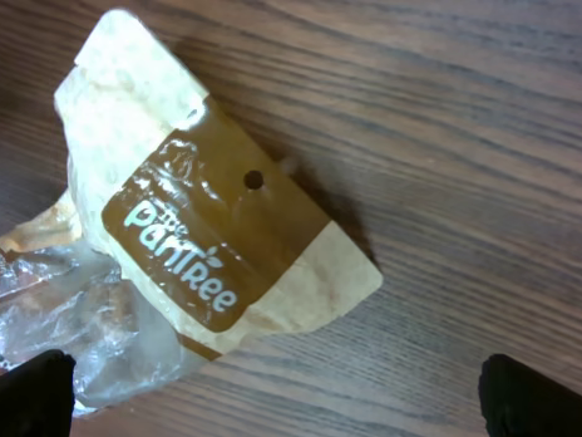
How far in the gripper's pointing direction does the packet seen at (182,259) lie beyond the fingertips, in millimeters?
approx. 65 mm
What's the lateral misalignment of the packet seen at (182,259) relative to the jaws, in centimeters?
left 4.0 cm
